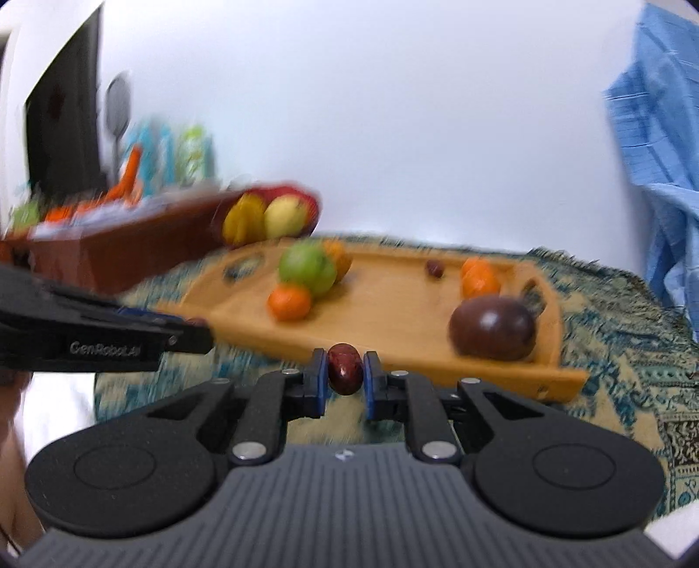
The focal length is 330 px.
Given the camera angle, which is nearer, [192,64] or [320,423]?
[320,423]

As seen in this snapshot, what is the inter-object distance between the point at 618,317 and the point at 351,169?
63.7 centimetres

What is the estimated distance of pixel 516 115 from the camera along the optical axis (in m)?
0.563

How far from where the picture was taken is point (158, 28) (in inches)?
31.15

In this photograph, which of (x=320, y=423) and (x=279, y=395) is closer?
(x=279, y=395)

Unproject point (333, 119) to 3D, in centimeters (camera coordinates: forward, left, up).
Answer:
(72.1, 3.3, 38.6)

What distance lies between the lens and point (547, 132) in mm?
546

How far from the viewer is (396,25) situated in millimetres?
581

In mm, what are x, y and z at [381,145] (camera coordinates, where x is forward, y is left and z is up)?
(702, -80, 305)

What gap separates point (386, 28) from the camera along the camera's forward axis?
0.591 m

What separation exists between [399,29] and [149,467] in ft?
2.720

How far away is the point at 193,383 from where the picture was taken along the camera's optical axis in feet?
0.757

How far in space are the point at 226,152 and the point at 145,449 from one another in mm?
961

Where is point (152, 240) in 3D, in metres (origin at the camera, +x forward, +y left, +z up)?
(0.527, 0.362, 0.072)

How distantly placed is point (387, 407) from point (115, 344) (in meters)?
0.090

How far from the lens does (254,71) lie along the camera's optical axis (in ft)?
2.448

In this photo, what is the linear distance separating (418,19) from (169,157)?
69.8cm

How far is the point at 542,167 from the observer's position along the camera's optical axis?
1.894 ft

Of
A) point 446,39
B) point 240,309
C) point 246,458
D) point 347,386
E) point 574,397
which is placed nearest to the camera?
point 246,458

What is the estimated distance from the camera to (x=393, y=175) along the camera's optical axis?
0.714 metres

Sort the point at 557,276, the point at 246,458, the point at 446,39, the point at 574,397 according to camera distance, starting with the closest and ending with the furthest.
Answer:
the point at 246,458 → the point at 574,397 → the point at 557,276 → the point at 446,39

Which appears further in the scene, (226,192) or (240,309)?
(226,192)

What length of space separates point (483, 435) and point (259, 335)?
0.213 metres
